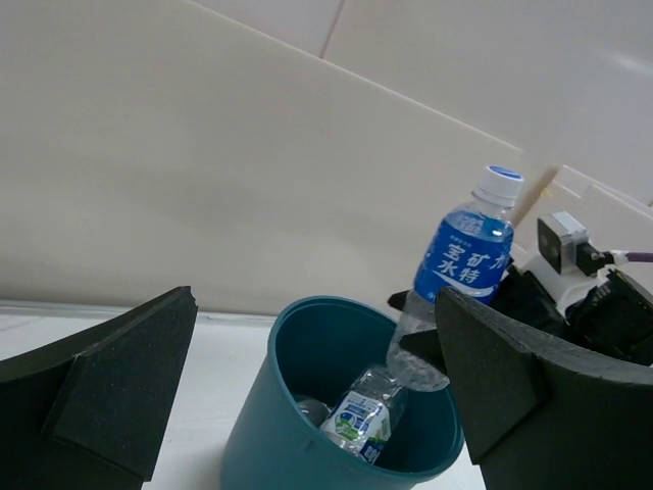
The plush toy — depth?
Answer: No plush toy visible
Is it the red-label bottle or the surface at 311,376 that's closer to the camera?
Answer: Red-label bottle not found
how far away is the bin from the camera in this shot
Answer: ~421 millimeters
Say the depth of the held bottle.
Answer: ~301 millimeters
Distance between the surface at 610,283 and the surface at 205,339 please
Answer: ~635 millimeters
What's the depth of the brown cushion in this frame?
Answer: No brown cushion in view
